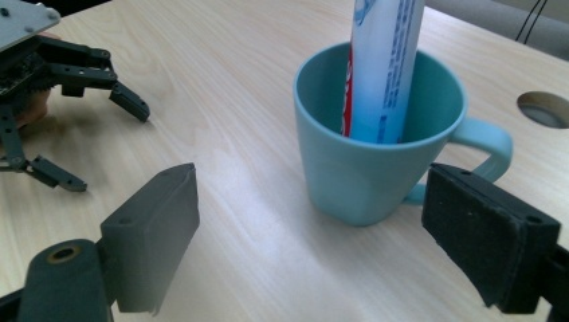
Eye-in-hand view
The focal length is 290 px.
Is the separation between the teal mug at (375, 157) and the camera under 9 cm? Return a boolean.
False
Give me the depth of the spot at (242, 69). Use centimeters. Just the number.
33.7
